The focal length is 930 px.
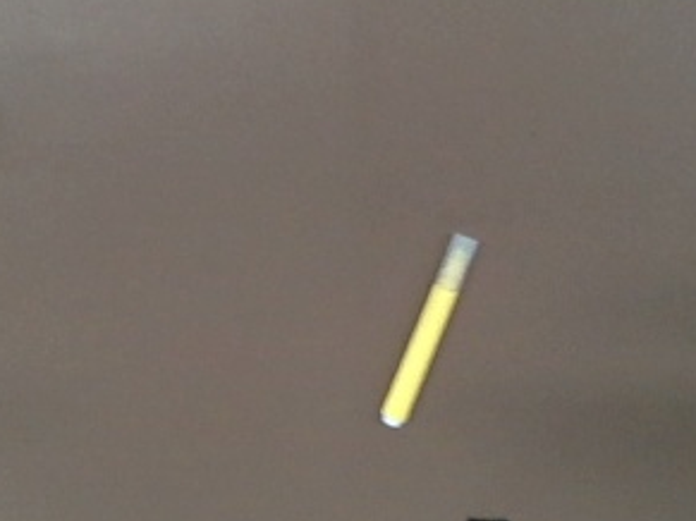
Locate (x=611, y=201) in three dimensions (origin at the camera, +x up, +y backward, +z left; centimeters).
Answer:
(3.7, -58.0, -15.9)

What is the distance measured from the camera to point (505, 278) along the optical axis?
0.59 m

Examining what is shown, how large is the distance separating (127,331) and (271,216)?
12.7cm

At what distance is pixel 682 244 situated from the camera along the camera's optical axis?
583 mm

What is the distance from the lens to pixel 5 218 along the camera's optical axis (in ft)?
1.99

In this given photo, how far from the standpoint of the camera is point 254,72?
0.57 metres

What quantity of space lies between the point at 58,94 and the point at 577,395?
386mm

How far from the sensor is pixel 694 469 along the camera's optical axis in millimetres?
615

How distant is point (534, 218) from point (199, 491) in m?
0.29

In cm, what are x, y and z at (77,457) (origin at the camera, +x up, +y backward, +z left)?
(-13.7, -64.1, 18.9)

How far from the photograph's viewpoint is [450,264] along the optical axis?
1.942 ft

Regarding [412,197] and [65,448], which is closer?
[412,197]

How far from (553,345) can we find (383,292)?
11.1 centimetres

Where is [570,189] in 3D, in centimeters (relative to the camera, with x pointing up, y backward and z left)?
(4.4, -57.9, -13.5)

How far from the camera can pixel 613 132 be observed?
57.0cm

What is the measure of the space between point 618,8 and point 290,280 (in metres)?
0.26

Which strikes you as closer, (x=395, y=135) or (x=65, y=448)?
(x=395, y=135)

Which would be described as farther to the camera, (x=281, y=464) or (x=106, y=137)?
(x=281, y=464)

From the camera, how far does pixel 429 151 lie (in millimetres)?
579

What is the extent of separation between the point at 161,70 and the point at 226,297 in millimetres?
154

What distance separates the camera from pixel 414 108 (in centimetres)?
57.4
